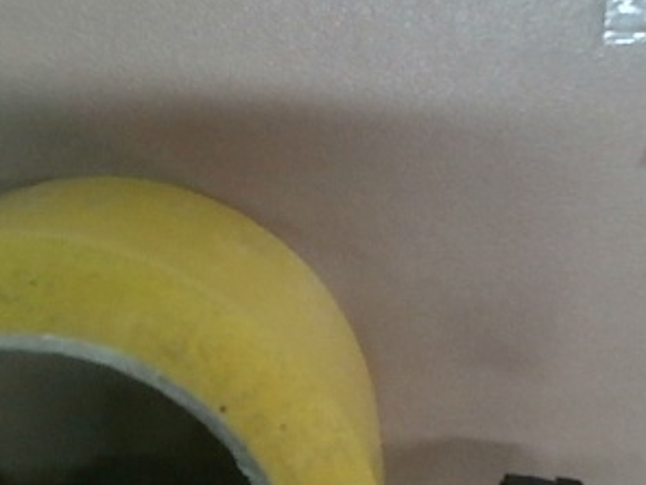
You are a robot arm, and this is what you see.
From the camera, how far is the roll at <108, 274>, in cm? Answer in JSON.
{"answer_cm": 11}
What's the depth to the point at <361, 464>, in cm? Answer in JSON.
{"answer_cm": 12}
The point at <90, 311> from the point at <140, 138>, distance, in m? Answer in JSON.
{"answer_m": 0.05}
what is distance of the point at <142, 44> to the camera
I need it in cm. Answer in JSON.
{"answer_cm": 16}
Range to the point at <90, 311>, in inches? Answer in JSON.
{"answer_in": 5}
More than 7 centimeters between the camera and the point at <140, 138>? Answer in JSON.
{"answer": true}
